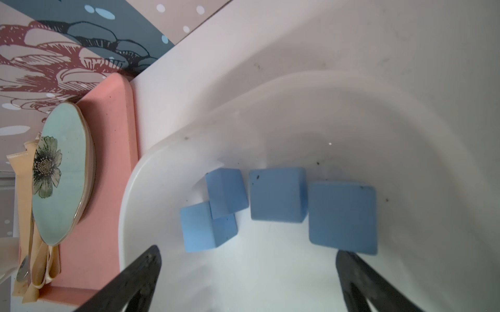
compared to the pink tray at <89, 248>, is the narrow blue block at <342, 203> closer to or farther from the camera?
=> Closer.
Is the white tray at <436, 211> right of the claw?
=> Yes.
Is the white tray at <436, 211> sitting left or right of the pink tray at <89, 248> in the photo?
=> Right.
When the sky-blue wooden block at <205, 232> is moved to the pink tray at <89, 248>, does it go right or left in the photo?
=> Left.
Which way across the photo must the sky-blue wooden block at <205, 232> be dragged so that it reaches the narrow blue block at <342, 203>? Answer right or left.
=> Right.
